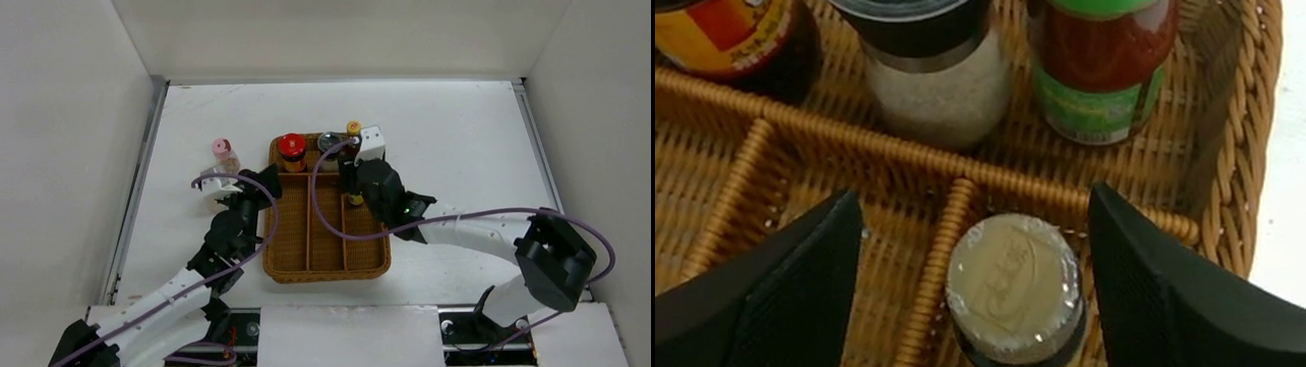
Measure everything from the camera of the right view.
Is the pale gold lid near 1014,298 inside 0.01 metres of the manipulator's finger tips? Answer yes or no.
no
